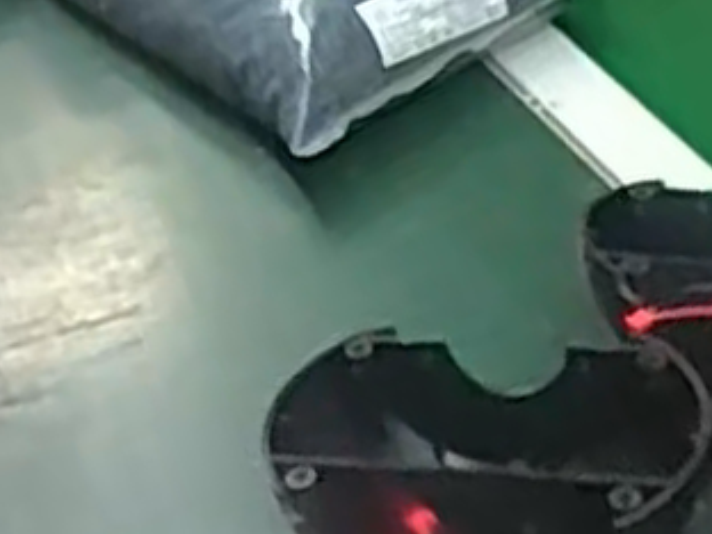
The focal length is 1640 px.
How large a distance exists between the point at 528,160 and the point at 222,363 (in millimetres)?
170

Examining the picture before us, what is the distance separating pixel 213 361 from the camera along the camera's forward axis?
618 mm

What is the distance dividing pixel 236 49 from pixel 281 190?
7.9cm

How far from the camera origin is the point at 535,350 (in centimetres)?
65.0

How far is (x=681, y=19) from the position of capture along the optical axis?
0.778 meters

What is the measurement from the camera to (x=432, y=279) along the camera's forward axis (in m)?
0.659

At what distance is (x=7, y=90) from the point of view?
0.778 meters

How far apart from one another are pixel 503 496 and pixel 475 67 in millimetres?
298

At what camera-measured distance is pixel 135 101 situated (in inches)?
29.86

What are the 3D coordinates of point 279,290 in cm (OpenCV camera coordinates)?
(-3.0, 0.9, 65.1)

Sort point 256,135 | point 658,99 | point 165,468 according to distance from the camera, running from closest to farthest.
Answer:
point 165,468
point 256,135
point 658,99

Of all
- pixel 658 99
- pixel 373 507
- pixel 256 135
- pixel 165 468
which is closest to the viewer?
pixel 373 507

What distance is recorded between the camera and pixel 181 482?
585 mm

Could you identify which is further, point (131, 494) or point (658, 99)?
point (658, 99)

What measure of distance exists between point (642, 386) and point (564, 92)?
0.846 ft

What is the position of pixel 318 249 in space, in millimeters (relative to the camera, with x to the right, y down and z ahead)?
(-15, -7, 665)

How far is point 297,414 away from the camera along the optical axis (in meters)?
0.521

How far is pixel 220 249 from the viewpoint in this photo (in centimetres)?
66.6

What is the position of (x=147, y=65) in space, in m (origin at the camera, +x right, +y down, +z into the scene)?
(-0.098, -0.095, 0.773)

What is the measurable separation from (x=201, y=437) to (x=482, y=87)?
0.229 m

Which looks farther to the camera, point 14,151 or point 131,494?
point 14,151

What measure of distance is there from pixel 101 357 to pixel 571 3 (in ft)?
0.933
